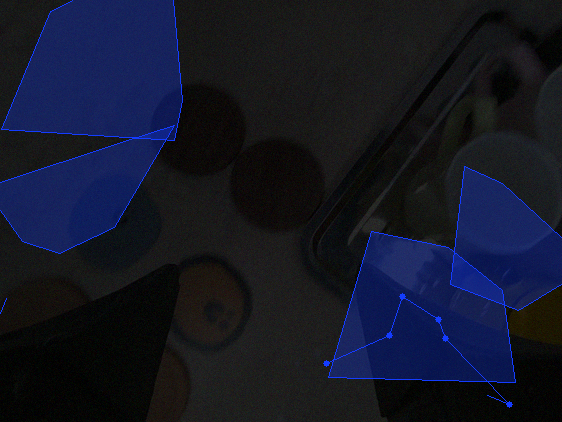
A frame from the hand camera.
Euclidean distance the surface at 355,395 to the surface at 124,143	33 cm
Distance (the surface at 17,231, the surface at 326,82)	33 cm
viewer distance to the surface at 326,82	34 cm
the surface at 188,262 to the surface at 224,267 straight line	3 cm
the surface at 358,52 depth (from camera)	35 cm
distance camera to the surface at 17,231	32 cm
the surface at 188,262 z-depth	33 cm
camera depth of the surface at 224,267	33 cm
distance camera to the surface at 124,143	33 cm
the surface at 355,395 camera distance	33 cm
